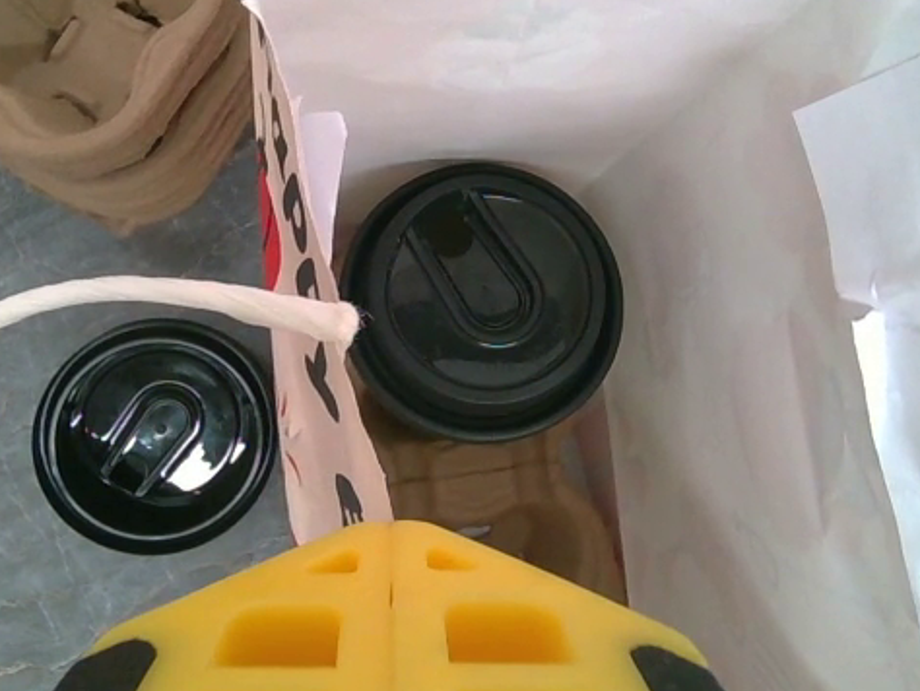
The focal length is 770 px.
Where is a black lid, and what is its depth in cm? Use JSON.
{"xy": [154, 441], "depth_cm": 30.1}
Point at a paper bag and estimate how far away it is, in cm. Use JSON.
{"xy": [608, 14], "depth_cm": 17.5}
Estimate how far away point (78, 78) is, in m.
0.30
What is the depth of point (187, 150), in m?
0.28
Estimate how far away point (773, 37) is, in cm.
18.6
